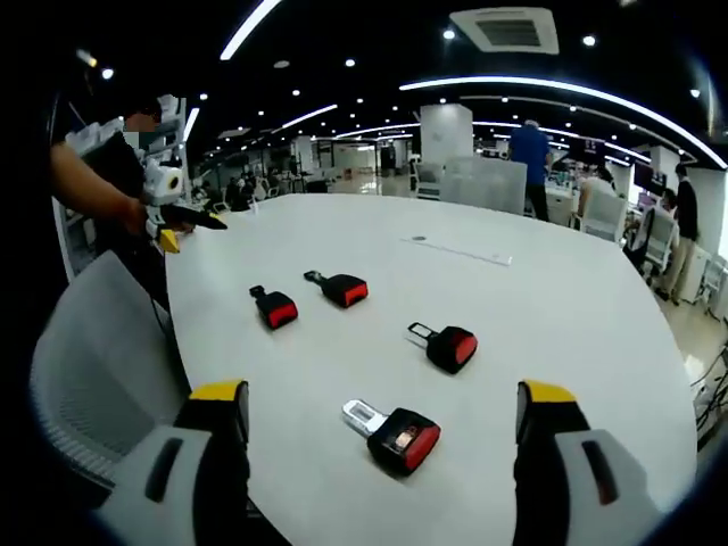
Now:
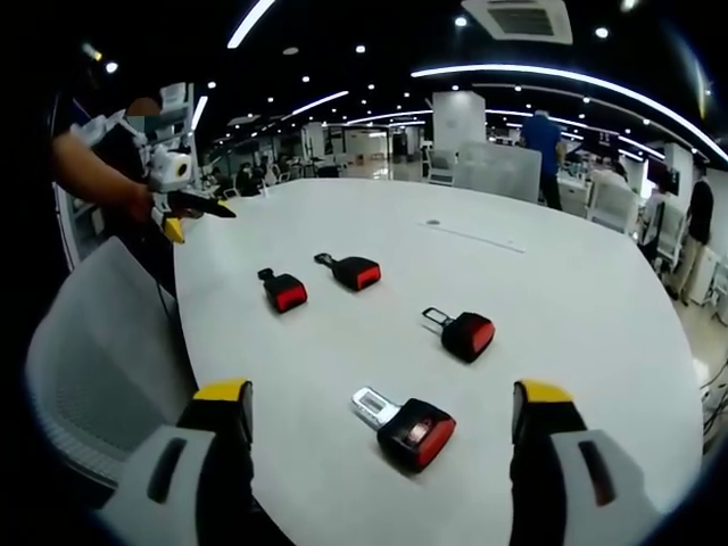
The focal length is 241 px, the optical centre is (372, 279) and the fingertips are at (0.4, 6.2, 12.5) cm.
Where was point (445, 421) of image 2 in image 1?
[430, 428]
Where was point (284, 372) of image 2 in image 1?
[278, 386]
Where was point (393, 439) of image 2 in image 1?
[382, 445]
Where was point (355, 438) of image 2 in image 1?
[346, 445]
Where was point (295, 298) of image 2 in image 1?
[286, 315]
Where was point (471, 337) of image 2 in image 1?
[454, 349]
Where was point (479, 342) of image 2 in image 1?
[462, 355]
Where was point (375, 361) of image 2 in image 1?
[364, 374]
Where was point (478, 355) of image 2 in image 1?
[461, 366]
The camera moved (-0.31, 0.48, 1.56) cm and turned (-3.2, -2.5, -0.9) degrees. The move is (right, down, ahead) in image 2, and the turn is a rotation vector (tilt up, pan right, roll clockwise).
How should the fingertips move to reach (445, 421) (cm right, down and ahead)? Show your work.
Match in image 1: (430, 428)
Lens distortion: too large to triangulate
Depth by eye ≈ 14.7 cm
Right of the camera ≈ 5.3 cm
Down from the camera ≈ 10.3 cm
From the fingertips = (right, down, depth) - fingertips = (5.3, 10.3, 14.7) - (0.4, 6.2, 12.5) = (4.9, 4.1, 2.2) cm
If I closed now, would that point be between the fingertips? no
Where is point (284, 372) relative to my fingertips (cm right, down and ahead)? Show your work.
Match in image 1: (278, 386)
Lens distortion: too large to triangulate
Depth by eye ≈ 22.9 cm
Right of the camera ≈ -9.2 cm
Down from the camera ≈ 9.8 cm
From the fingertips = (right, down, depth) - fingertips = (-9.2, 9.8, 22.9) - (0.4, 6.2, 12.5) = (-9.6, 3.6, 10.4) cm
If I closed now, would that point be between the fingertips? no
